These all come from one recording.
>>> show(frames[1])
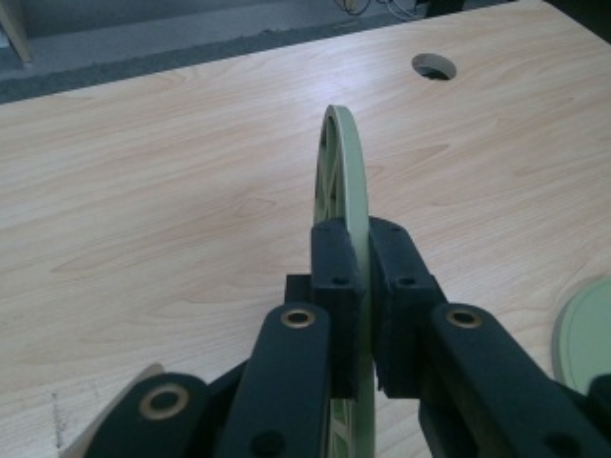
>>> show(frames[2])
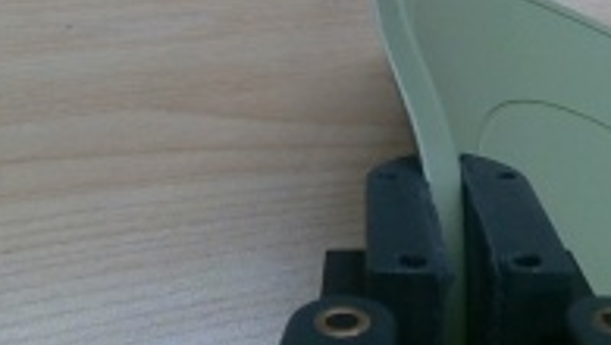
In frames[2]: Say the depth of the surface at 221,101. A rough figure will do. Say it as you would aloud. One hundred eighty-three millimetres.
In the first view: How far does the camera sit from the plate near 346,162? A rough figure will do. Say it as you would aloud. One hundred twenty-two millimetres.
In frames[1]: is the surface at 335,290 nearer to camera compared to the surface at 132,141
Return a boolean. True
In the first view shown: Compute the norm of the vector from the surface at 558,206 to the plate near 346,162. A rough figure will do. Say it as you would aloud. Two hundred ninety-six millimetres.
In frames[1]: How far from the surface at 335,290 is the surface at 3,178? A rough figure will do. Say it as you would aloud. Three hundred thirty-two millimetres.
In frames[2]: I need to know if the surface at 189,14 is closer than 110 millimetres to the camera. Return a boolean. False
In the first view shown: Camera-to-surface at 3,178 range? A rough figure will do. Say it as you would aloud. Three hundred eleven millimetres.
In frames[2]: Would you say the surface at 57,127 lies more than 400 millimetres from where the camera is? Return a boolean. False
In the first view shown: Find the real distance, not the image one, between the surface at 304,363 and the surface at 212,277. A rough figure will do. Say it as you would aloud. Two hundred twenty-five millimetres.
